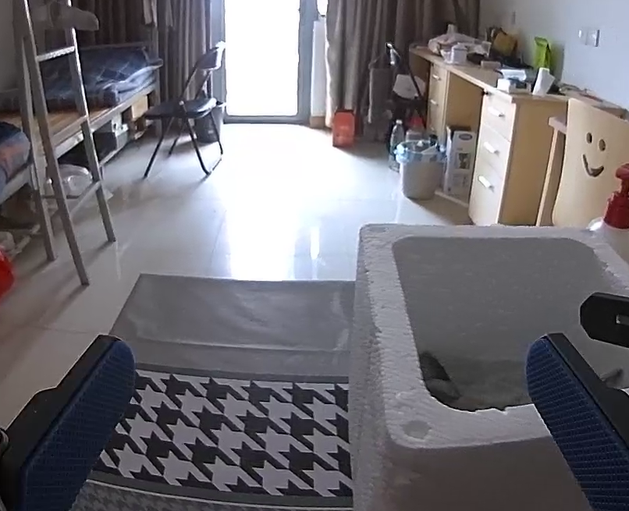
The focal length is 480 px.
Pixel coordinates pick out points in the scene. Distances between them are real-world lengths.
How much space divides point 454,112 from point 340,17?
1.40 m

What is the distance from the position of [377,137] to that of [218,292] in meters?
3.02

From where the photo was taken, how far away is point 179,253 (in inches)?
79.65

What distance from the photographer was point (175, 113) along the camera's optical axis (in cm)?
276.3

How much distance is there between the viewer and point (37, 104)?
140.4 centimetres

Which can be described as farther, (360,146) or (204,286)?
(360,146)

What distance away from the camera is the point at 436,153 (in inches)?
99.81

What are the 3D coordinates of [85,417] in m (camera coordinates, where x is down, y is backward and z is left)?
(0.034, -0.087, 0.046)

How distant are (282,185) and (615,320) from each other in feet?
8.65

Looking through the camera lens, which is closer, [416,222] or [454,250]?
[454,250]

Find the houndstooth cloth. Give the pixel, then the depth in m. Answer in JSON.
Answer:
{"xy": [231, 444], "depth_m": 0.340}

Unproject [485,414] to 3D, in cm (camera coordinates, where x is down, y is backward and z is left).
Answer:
(6.2, -16.9, -6.4)

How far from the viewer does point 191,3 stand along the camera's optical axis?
315.7cm

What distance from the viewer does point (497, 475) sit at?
6.61 inches

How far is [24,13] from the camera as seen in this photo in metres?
1.27

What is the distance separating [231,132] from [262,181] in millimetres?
1051

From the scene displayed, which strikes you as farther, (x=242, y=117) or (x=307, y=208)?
(x=242, y=117)

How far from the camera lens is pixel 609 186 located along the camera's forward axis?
3.500 feet
